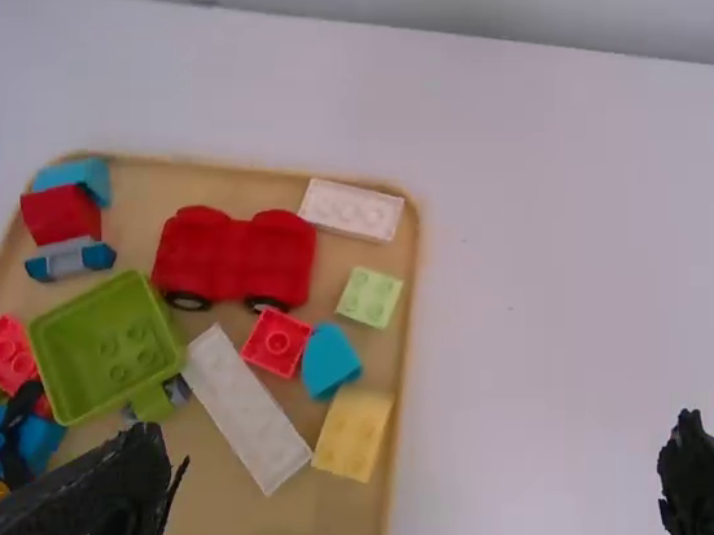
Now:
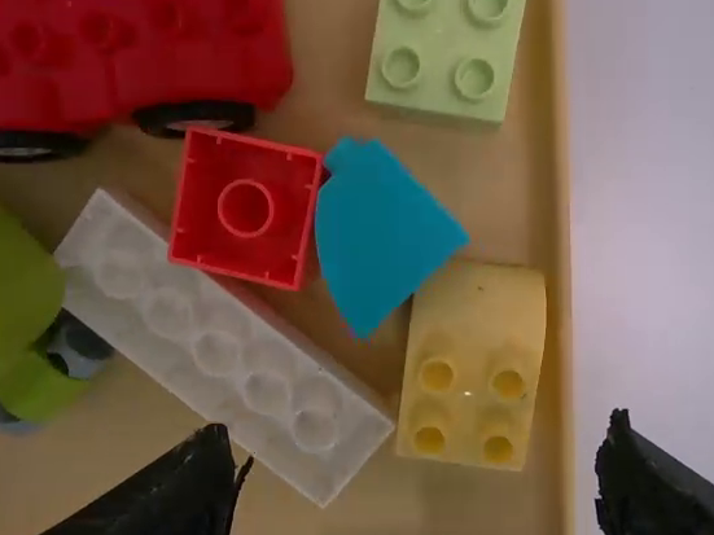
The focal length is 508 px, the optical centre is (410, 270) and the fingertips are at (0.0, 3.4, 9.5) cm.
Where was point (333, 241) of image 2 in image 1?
[310, 357]
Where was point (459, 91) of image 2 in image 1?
[370, 314]
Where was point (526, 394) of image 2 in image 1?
[373, 441]
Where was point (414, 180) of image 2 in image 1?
[347, 341]
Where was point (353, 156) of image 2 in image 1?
[325, 327]
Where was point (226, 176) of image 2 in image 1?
[273, 328]
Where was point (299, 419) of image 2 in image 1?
[269, 447]
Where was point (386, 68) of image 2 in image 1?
[346, 301]
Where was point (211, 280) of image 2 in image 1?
[251, 372]
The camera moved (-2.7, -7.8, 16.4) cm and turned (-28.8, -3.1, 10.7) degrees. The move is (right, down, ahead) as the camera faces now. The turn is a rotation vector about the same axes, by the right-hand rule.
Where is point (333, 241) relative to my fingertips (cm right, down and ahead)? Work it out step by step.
Same point in image 1: (310, 357)
Lens distortion: small
Corrected for the turn = (310, 357) rotated by (28.8, 3.1, -10.7) degrees = (329, 112)
Parallax in y = 112 − 241 = -129 px
Pixels from centre = 112 − 270 = -158 px
Depth = (focal length × move down − pixels from centre × move ahead) / parallax = (508 × (-7.8) − (-158) × 16.4) / (-129) = (-3962.4 − (-2591.2)) / (-129) = -1371.2 / (-129) = 10.6 cm
Right of the camera = (x − centre x) × depth / focal length = (333 − 410) × 10.6 / 508 = -1.6 cm
Down from the camera = (y − centre y) × depth / focal length = (241 − 270) × 10.6 / 508 = -0.6 cm
Offset = (right, down, depth) − fingertips = (-1.6, -0.6, 10.6) − (0.0, 3.4, 9.5) = (-1.6, -4.0, 1.1) cm
Between the fingers? no
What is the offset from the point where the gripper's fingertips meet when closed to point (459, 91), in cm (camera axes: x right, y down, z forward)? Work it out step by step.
Same point in image 1: (370, 314)
Lens distortion: small
Corrected for the turn = (370, 314) rotated by (28.8, 3.1, -10.7) degrees = (380, 52)
Parallax in x = 380 − 459 = -79 px
Pixels from centre = 380 − 410 = -30 px
Depth = (focal length × move right − pixels from centre × move ahead) / parallax = (508 × (-2.7) − (-30) × 16.4) / (-79) = (-1371.6 − (-492)) / (-79) = -879.6 / (-79) = 11.1 cm
Right of the camera = (x − centre x) × depth / focal length = (459 − 410) × 11.1 / 508 = 1.1 cm
Down from the camera = (y − centre y) × depth / focal length = (91 − 270) × 11.1 / 508 = -3.9 cm
Offset = (right, down, depth) − fingertips = (1.1, -3.9, 11.1) − (0.0, 3.4, 9.5) = (1.1, -7.3, 1.6) cm
Between the fingers? no
